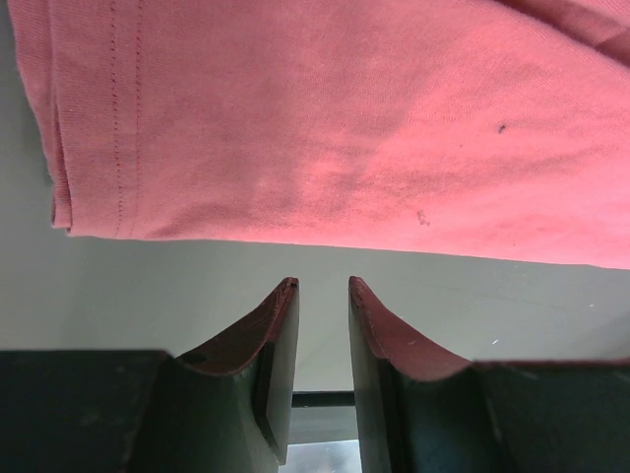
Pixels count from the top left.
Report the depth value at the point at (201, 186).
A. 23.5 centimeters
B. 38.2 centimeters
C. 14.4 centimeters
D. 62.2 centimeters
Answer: C. 14.4 centimeters
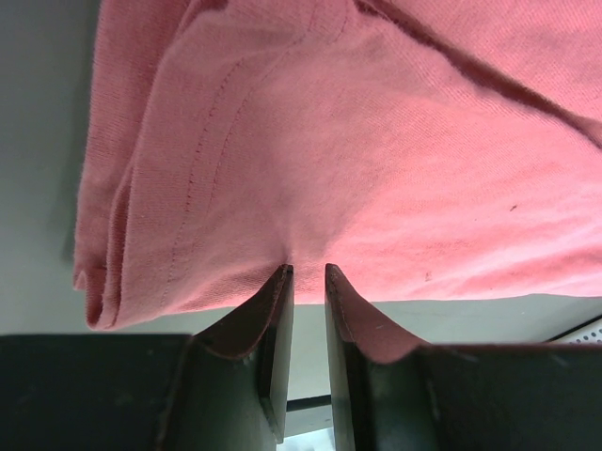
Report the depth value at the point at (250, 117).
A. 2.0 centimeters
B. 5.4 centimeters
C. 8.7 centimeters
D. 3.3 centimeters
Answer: C. 8.7 centimeters
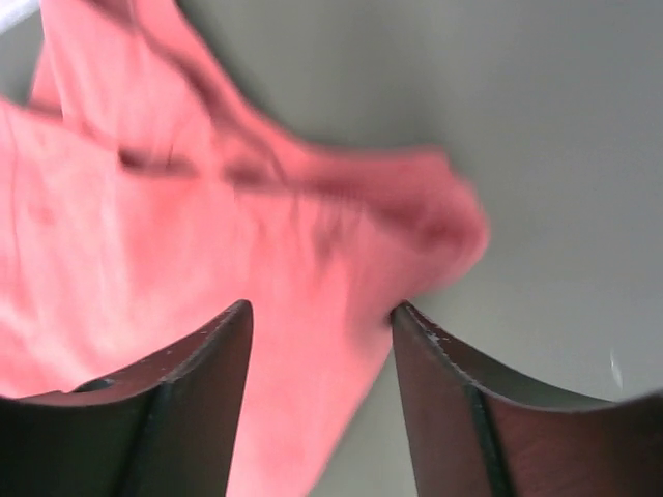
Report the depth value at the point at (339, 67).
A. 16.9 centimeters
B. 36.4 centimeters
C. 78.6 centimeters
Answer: A. 16.9 centimeters
